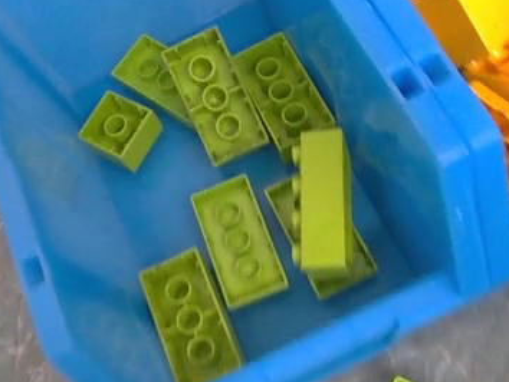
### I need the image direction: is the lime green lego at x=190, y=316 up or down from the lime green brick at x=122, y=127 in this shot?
down

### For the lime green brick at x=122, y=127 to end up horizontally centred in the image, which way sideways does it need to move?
right

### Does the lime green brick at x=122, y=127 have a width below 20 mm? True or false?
false

